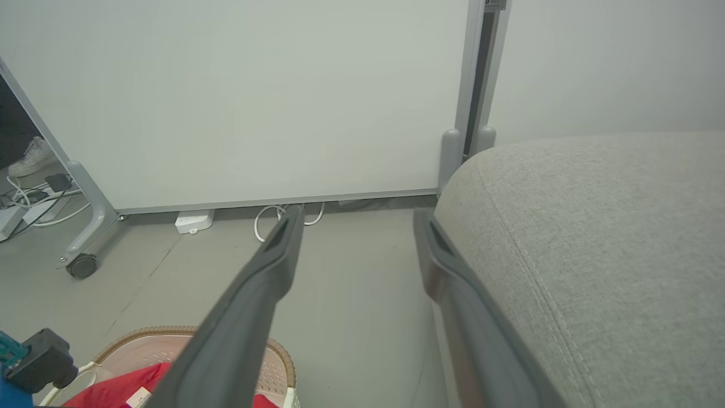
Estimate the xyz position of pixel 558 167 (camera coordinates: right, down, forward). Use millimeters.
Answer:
(201, -35, 273)

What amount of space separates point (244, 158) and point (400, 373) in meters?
0.57

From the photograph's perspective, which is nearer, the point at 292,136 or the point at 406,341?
the point at 406,341

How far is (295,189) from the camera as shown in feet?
2.42

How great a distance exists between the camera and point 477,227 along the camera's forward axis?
273 millimetres

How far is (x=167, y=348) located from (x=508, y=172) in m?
0.52

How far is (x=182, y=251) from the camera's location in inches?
28.95

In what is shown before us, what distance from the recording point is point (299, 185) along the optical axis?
72.9cm

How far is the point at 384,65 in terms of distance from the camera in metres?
0.55

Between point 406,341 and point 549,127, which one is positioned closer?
point 406,341

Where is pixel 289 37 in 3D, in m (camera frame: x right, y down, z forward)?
(-0.133, -0.313, 0.518)

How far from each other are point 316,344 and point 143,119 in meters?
0.62

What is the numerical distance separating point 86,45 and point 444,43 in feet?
2.32

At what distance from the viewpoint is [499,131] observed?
63.8 centimetres

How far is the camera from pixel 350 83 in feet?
1.87

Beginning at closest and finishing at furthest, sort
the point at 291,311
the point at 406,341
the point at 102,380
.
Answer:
the point at 102,380 → the point at 406,341 → the point at 291,311

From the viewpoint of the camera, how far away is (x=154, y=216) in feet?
2.86

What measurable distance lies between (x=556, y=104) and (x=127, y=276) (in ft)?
3.60

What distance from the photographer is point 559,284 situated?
0.18 metres

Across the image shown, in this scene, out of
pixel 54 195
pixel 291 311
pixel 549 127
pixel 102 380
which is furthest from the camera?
pixel 54 195

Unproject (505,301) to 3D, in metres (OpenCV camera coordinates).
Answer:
(0.111, 0.075, 0.207)

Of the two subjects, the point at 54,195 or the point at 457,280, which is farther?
the point at 54,195

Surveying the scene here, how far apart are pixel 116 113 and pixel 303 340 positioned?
64.8cm
